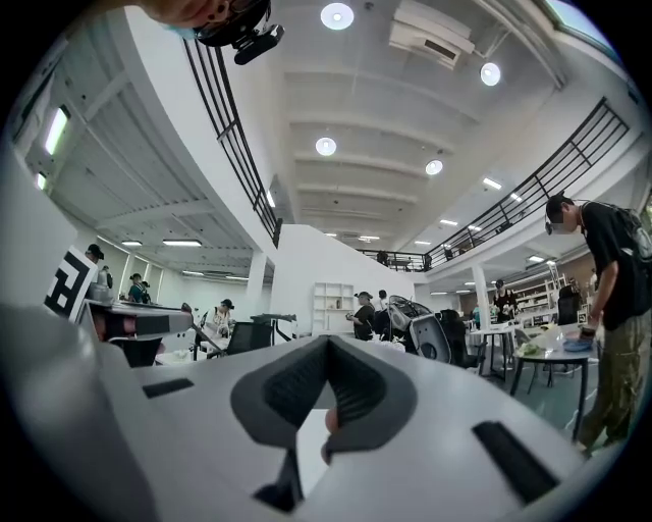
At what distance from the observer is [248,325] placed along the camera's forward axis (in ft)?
5.641

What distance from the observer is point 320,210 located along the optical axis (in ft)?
25.945

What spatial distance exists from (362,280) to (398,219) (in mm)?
5791

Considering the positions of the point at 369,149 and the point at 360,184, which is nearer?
the point at 369,149

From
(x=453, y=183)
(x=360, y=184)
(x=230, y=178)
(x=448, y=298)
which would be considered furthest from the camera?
(x=448, y=298)

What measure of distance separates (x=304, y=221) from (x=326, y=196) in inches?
96.04

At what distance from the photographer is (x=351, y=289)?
406.6 centimetres

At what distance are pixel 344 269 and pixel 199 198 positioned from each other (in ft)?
12.089

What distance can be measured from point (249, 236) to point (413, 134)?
224.35 inches

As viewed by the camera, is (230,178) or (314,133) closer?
(230,178)

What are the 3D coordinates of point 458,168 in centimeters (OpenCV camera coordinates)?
(474.2, -336.0, 412.6)

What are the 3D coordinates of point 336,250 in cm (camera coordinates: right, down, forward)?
(22.3, -30.3, 449.8)

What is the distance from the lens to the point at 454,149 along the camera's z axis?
3889 mm

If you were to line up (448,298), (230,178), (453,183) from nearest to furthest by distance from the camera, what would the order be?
1. (230,178)
2. (453,183)
3. (448,298)

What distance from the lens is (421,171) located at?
526.3cm

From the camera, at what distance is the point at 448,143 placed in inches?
147.93

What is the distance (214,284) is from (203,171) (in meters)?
5.986

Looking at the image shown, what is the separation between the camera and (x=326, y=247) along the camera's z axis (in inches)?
177.79

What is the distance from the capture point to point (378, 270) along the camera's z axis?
441.6 cm

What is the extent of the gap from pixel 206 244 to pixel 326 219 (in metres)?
6.269

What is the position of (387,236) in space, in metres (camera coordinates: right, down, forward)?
(3.852, -1.620, 9.715)

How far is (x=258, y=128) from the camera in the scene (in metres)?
2.658

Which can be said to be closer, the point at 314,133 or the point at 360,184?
the point at 314,133
